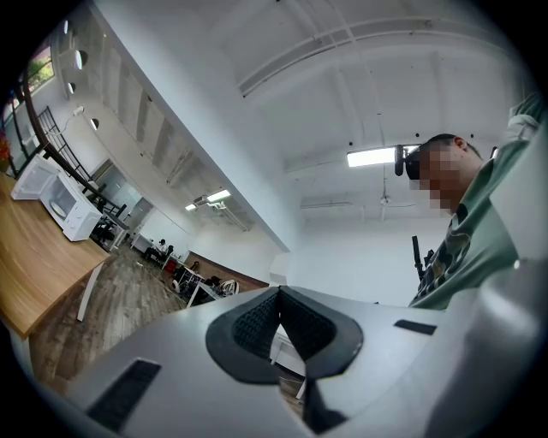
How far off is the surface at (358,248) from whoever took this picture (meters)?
Depth: 2.10m.
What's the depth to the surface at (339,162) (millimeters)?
1846mm or so.
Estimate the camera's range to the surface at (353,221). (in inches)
Approximately 97in.
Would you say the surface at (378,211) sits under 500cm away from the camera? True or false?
true
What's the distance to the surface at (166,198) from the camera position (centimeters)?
The depth is 488cm.
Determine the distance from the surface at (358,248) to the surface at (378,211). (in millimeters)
Around 828mm.
